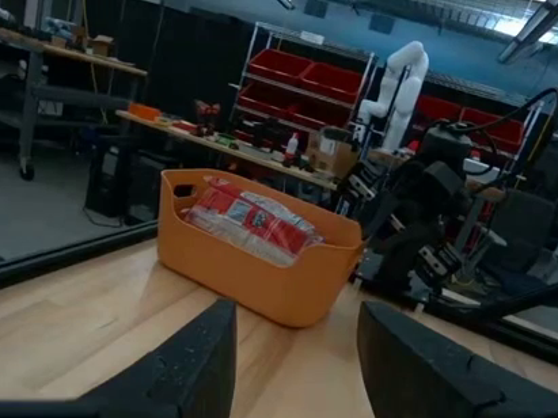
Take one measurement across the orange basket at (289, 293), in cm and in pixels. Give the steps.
Real span ≈ 25.5 cm
Edge pixels: (160, 211), (345, 283)
Apparent span = √((345 - 160)² + (283 - 211)²) = 199 px
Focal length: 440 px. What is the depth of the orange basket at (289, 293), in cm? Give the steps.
Depth = focal length × real span / apparent span = 440 × 25.5 / 199 = 56.4 cm
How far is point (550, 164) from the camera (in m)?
4.516
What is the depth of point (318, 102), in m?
3.910
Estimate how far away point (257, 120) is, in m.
3.656
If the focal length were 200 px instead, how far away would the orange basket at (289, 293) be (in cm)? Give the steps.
Depth = focal length × real span / apparent span = 200 × 25.5 / 199 = 25.6 cm
